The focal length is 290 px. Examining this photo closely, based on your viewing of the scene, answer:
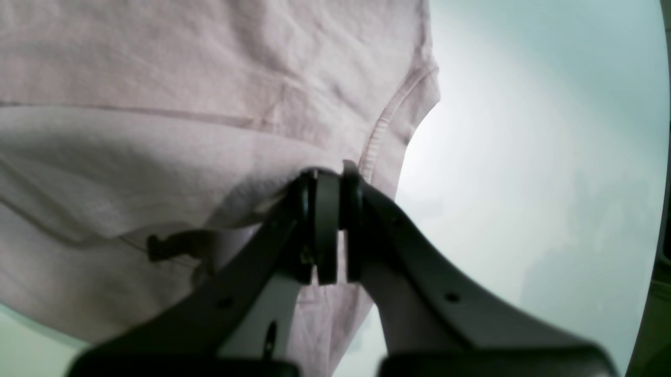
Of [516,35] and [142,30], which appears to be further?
[516,35]

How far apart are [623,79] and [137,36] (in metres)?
0.470

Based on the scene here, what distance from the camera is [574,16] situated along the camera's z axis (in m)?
0.293

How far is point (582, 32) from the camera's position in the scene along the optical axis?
0.297 m

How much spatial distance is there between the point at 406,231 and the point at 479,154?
0.192 metres

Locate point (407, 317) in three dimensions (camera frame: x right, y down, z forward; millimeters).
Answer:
(16, 30, 67)

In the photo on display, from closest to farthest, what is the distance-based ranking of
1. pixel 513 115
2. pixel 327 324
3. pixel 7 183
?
pixel 7 183 < pixel 327 324 < pixel 513 115

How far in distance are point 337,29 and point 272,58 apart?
5.1 cm

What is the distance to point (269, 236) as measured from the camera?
80 mm

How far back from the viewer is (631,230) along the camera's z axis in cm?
32.6

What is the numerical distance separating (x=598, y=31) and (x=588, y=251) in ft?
0.780

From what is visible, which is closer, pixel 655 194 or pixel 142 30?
pixel 142 30

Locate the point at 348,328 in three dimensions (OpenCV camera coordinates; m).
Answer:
(0.008, 0.094, 0.192)

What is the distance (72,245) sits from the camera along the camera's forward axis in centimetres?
13.4

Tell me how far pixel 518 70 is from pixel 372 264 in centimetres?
26.4

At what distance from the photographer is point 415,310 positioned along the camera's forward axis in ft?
0.200

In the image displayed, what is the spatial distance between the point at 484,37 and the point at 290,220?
25.2cm

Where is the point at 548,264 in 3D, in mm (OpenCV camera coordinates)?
(201, 72, 271)

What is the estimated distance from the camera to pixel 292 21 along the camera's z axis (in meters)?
0.181

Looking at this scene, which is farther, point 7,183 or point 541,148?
point 541,148

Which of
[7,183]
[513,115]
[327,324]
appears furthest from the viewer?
[513,115]

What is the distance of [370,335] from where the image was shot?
0.199 meters

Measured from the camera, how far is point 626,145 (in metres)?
0.323
